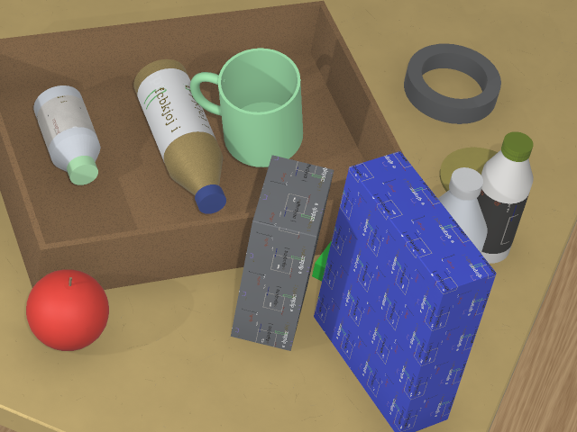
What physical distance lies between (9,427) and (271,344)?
10.58 inches

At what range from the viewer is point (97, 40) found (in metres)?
2.089

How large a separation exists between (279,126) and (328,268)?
18.4 cm

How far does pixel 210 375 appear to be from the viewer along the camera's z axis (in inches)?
73.81

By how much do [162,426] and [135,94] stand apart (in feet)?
1.477

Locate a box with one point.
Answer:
(280, 252)

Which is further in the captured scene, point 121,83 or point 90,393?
point 121,83

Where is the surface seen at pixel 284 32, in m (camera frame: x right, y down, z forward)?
(-0.005, -0.206, 2.175)

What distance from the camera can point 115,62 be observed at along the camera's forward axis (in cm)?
212.2

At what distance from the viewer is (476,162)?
6.979ft

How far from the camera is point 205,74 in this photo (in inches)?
79.10

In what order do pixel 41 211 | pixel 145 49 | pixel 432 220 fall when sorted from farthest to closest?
pixel 145 49 → pixel 41 211 → pixel 432 220

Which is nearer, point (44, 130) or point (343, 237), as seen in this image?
point (343, 237)

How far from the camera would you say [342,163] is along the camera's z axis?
2.097 m

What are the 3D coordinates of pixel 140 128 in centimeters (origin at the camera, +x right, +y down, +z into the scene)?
(-16.0, -9.5, 209.0)

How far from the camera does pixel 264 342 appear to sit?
1.908m

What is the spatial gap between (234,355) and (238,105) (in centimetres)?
30.9

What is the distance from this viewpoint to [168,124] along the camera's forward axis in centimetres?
202.6
